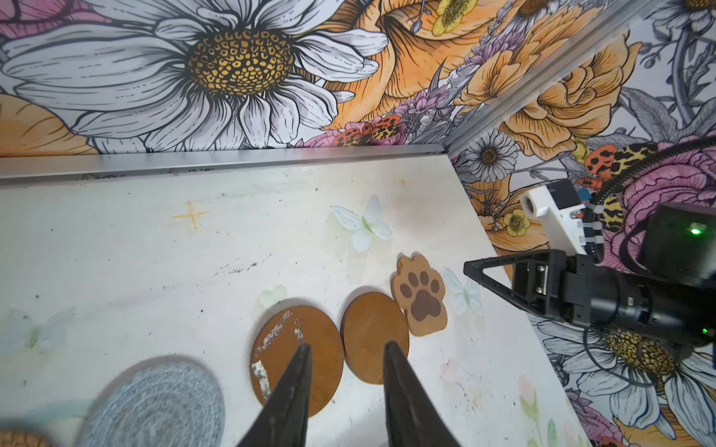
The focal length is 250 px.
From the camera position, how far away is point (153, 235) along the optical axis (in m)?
0.27

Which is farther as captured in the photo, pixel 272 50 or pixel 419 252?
pixel 419 252

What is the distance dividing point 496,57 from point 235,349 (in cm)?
56.1

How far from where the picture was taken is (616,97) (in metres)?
0.45

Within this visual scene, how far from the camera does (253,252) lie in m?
0.32

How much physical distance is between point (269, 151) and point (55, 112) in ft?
0.74

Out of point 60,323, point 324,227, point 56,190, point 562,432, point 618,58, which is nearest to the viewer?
point 60,323

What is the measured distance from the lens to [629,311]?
24.2cm

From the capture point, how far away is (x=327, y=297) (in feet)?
1.13

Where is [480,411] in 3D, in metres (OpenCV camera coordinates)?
(0.208, 0.291, 0.399)

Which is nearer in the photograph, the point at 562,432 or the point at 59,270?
the point at 59,270

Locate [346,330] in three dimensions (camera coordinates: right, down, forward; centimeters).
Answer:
(-0.3, 14.1, 32.8)

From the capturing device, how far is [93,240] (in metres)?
0.25

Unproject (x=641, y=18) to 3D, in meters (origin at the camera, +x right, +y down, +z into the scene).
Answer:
(0.483, -0.303, 0.413)

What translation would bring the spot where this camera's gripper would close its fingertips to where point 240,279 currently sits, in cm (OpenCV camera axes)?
(-12.8, 2.0, 20.6)

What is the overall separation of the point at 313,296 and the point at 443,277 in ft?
0.87

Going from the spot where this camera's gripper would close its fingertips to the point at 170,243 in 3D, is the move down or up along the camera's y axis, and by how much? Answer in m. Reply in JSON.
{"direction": "up", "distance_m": 0.022}

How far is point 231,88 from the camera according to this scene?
0.925 feet

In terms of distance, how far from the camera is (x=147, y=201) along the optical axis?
0.926 feet

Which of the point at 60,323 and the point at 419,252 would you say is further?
the point at 419,252

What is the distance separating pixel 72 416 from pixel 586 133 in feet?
2.64

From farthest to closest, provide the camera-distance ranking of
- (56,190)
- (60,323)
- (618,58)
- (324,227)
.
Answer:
(618,58) → (324,227) → (56,190) → (60,323)

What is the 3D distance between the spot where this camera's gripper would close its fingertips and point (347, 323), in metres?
0.25

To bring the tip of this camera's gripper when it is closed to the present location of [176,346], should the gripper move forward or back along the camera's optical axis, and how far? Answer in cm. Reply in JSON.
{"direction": "forward", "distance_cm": 15.4}

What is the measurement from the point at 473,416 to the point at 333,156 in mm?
456

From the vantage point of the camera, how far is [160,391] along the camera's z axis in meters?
0.23

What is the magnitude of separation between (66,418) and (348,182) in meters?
0.39
